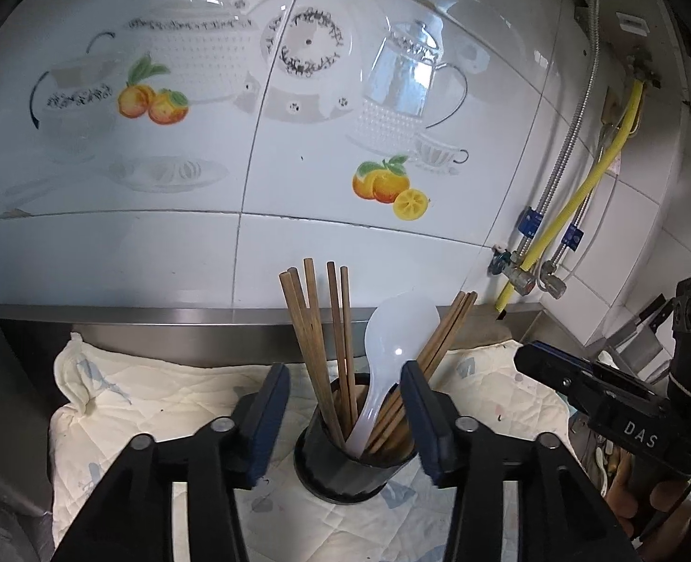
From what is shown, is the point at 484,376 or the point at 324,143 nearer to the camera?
the point at 324,143

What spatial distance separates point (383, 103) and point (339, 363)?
0.806 feet

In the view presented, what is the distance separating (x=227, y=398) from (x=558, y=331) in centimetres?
65.0

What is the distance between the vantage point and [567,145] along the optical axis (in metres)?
0.279

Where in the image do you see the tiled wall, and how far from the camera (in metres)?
(250, 130), 0.206 metres

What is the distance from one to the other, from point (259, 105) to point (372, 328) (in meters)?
0.223

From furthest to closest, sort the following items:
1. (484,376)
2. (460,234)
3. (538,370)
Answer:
(484,376)
(460,234)
(538,370)

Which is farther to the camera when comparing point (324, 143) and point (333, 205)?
point (333, 205)

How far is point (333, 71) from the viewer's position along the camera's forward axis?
0.652 feet

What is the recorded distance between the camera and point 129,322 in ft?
0.766

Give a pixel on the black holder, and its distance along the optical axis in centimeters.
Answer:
[351,467], 20.0 centimeters

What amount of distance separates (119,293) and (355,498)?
0.326m

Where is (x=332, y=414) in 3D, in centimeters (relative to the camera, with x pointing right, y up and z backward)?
(-1.1, -11.3, -22.8)

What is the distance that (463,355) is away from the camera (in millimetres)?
458

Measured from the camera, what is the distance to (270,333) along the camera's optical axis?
0.997 feet

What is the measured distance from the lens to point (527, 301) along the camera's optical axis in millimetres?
551

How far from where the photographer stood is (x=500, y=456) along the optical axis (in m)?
0.062

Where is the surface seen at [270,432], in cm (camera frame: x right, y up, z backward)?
(-2.6, -5.2, -8.8)

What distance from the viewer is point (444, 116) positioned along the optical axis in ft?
0.838
